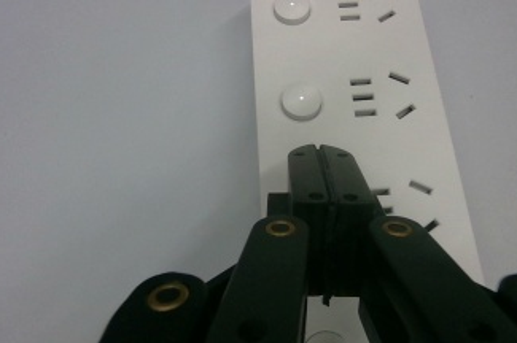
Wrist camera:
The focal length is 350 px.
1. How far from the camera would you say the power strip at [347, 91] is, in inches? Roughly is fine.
5 inches, roughly.
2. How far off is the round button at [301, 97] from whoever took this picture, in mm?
Its depth is about 123 millimetres.
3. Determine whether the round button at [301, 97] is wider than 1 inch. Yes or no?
No.
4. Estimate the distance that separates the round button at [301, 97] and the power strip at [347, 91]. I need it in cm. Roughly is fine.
Somewhere around 2 centimetres.
